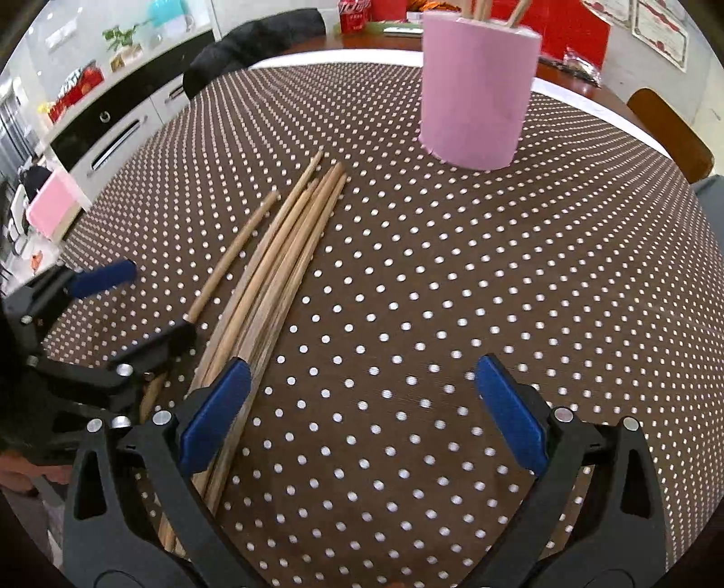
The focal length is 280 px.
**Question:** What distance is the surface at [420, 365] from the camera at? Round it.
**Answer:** approx. 12 centimeters

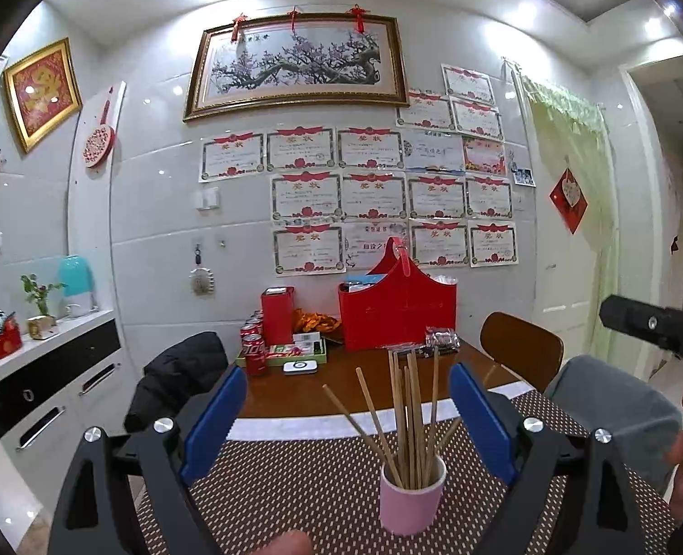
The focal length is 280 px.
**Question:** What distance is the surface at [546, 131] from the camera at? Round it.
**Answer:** approx. 109 centimeters

